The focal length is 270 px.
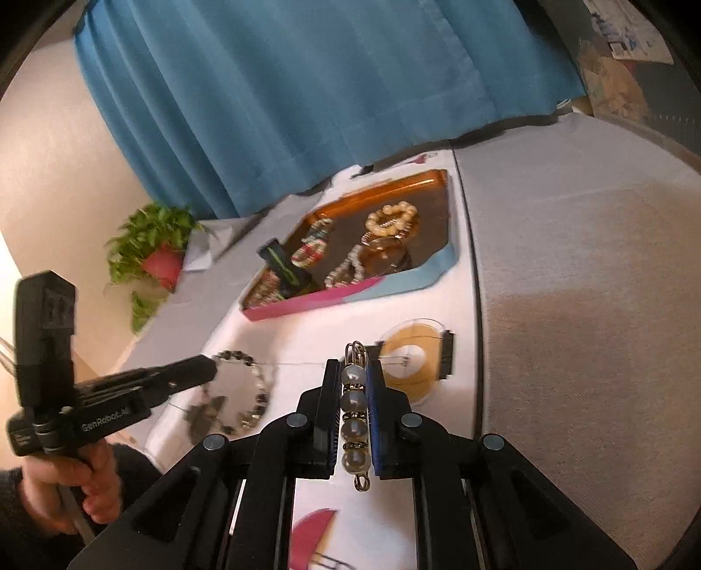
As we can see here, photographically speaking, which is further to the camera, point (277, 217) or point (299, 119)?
point (277, 217)

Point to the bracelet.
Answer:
(246, 395)

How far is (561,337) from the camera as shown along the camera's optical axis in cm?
11.3

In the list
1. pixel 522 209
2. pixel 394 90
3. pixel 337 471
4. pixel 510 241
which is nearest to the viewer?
pixel 337 471

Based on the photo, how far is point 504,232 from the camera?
0.201 m

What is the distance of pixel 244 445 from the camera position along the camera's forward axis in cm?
6.7

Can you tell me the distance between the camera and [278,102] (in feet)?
1.702

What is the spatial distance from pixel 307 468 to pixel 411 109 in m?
0.574

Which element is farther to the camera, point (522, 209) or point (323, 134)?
point (323, 134)

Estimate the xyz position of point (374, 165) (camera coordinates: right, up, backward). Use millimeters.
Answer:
(59, 326, -607)

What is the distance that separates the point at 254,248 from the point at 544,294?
1.807 ft

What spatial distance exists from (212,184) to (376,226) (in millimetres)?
672

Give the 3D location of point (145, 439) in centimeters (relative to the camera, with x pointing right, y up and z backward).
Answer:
(-25.2, -17.3, -22.6)

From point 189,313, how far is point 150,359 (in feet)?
0.424

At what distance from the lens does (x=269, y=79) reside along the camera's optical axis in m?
0.480

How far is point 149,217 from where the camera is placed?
616 millimetres

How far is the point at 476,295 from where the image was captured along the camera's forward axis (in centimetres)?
16.9

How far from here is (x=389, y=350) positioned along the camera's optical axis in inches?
6.81

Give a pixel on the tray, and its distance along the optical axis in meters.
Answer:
(307,303), 0.248 meters
